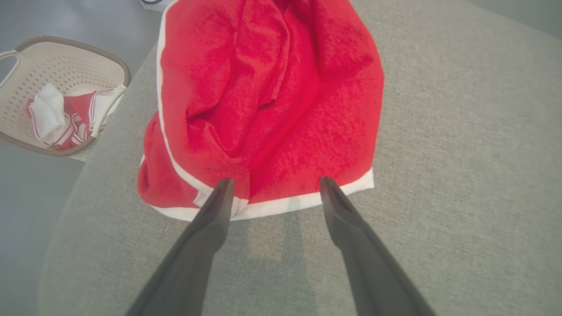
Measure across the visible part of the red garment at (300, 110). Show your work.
Actual size ≈ 14.3 cm
Opposite edges: (159, 110), (380, 110)
Apparent size = 380 - 159 = 221 px
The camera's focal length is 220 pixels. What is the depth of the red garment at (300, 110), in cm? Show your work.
Depth = focal length × actual size / apparent size = 220 × 14.3 / 221 = 14.2 cm
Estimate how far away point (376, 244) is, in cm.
6.7
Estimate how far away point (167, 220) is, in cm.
15.8
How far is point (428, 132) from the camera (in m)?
0.180
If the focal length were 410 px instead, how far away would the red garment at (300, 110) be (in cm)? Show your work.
Depth = focal length × actual size / apparent size = 410 × 14.3 / 221 = 26.5 cm
